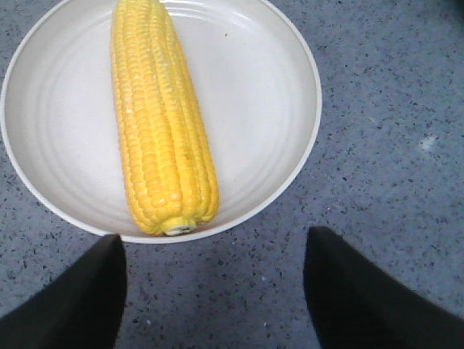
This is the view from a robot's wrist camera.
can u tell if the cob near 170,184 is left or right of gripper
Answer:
left
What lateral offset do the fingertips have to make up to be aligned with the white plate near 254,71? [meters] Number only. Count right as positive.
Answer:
0.030
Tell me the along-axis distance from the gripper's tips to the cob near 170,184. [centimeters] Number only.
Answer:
8.0
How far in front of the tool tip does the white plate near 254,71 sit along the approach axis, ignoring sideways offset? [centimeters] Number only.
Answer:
18.4
